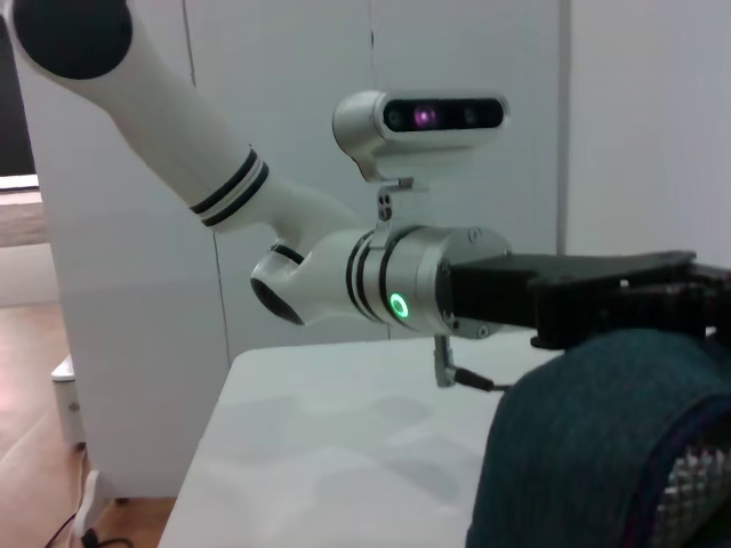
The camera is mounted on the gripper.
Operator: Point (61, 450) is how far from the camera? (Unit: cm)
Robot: 192.8 cm.
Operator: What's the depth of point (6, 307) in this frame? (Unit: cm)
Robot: 323.3 cm.
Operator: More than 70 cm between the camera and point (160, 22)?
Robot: Yes.
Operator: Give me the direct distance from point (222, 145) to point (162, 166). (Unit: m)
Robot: 0.039 m.
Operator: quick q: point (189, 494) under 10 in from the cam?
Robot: No.
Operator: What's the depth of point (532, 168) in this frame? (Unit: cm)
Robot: 125.9 cm.
